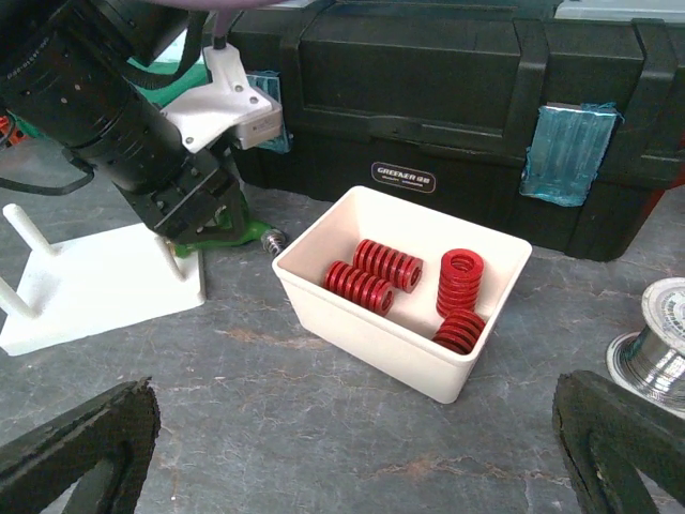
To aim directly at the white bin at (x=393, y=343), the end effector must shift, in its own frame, down.
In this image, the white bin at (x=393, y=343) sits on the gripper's right.
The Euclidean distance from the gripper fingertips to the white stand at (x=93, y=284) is 34.4 centimeters.
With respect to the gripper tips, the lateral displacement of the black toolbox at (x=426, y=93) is 5.9 centimeters right.
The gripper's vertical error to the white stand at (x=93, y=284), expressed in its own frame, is 11.3 centimeters down.
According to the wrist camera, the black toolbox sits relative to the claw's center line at 4.1 centimeters up.
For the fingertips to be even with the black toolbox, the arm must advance 26.2 centimeters.
